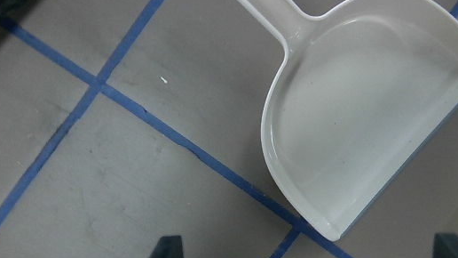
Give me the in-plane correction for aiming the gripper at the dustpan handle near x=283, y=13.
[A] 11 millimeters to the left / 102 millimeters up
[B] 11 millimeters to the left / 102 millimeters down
[A]
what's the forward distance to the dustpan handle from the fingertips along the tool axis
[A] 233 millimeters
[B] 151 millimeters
[A]
